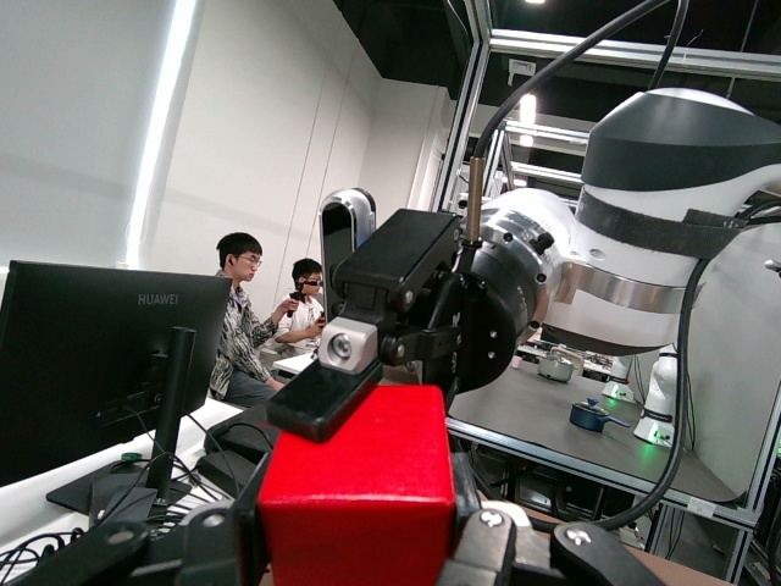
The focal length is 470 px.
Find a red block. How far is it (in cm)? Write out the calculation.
Location: (359, 506)
Edge pixels: (262, 485), (453, 485)
Apparent size = 453 - 262 = 191 px
True size: about 4.9 cm
Depth = focal length * true size / apparent size = 470 * 4.9 / 191 = 12.1 cm
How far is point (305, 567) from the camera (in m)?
0.123
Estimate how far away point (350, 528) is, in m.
0.118
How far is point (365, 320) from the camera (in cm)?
16.0
